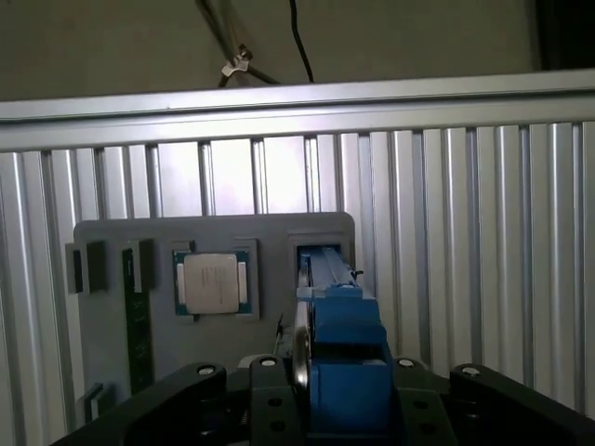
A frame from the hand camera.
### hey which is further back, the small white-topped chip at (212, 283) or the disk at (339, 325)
the small white-topped chip

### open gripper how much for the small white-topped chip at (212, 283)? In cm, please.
about 3.7 cm

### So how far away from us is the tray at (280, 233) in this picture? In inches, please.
about 10.4 in

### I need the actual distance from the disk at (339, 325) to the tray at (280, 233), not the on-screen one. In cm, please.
about 16.7 cm

